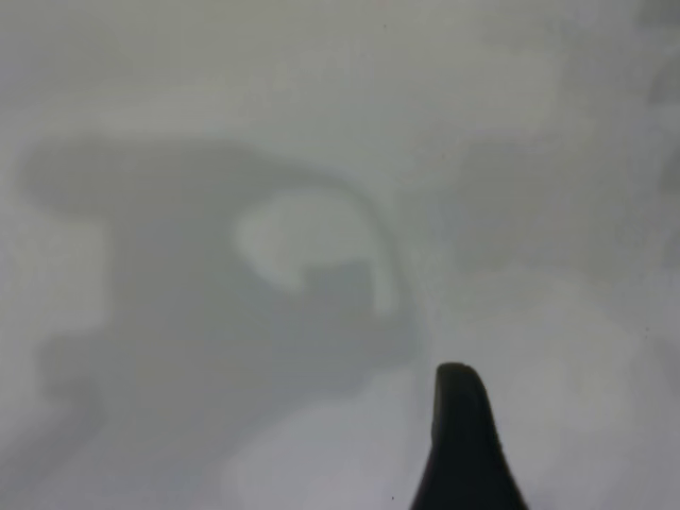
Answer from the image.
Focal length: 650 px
Looking through the camera, point <351, 97> is about 11.0 inches away.
The estimated depth of point <137, 221> from the camera is 10.3 inches.
Point <77, 305> sits 10.1 inches from the camera.
Measured from the camera, point <31, 278> is 9.9 inches away.
Along the viewing axis, point <577, 197> lies beyond point <145, 317> by 1.9 inches.
